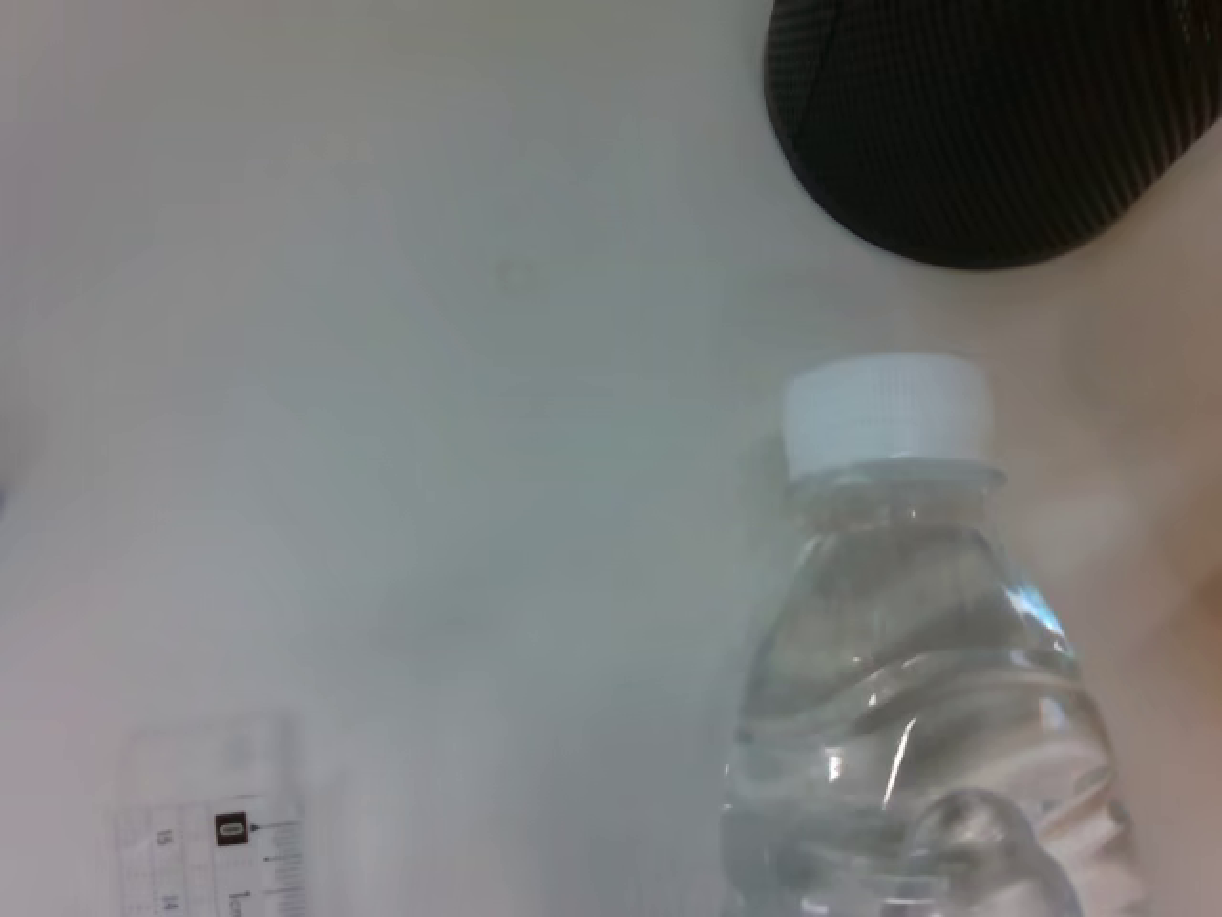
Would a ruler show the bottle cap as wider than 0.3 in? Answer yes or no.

Yes.

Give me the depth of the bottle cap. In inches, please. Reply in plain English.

Somewhere near 7.9 in.

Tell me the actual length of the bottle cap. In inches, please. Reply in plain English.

It's about 1.4 in long.

